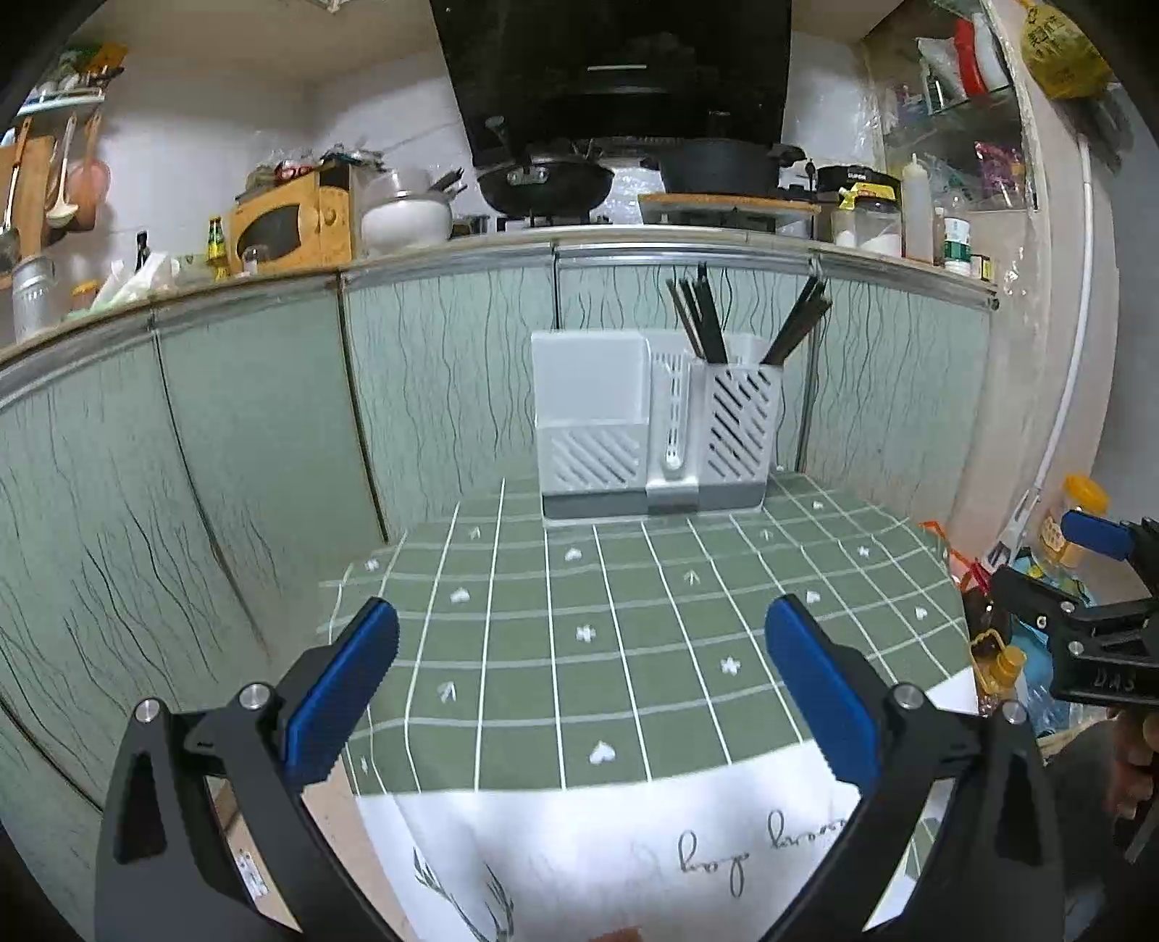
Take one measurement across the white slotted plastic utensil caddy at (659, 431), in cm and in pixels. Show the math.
Actual size ≈ 18.8 cm
Opposite edges: (656, 330), (662, 510)
Size in pixels = sqrt((662 - 656)^2 + (510 - 330)^2) = 180 px
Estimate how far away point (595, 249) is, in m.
0.676
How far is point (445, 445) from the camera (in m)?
0.875
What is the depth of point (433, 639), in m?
0.307
